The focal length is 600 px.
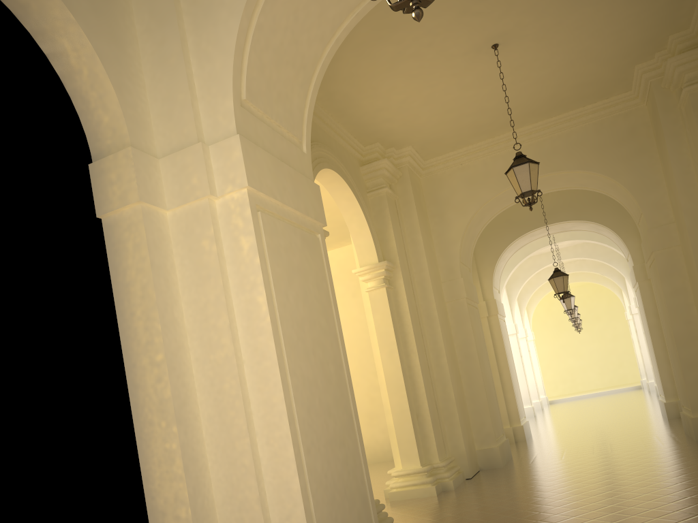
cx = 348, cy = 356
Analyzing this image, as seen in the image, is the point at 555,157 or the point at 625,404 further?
the point at 625,404

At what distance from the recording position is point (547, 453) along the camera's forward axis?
1299cm

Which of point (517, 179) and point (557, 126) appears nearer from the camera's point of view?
point (517, 179)

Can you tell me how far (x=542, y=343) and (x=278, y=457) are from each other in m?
35.2

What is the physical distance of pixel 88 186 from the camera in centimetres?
462

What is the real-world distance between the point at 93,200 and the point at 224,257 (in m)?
1.10

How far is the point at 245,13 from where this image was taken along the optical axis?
15.4 feet

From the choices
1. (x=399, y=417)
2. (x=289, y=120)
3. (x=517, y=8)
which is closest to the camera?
(x=289, y=120)

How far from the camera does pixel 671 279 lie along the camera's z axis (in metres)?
11.0

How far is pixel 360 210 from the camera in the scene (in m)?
10.6

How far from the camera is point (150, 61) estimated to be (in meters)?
4.89

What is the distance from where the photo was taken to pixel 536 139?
11977 millimetres

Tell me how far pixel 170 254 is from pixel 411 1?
2.87 m

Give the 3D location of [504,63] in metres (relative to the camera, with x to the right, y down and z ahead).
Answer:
(2.43, -4.59, 9.35)

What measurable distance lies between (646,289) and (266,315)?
1356 centimetres

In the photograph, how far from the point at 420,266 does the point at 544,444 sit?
233 inches

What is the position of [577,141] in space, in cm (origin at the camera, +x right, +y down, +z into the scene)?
(448, -421, 1169)

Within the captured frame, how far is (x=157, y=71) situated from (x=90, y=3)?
627mm

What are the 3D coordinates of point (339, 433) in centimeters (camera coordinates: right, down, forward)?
(-8, 68, 529)

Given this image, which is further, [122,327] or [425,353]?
[425,353]

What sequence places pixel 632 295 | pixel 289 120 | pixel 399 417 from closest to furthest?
pixel 289 120 < pixel 399 417 < pixel 632 295

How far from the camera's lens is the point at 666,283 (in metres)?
11.1

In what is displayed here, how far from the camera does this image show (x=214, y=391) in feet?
15.2
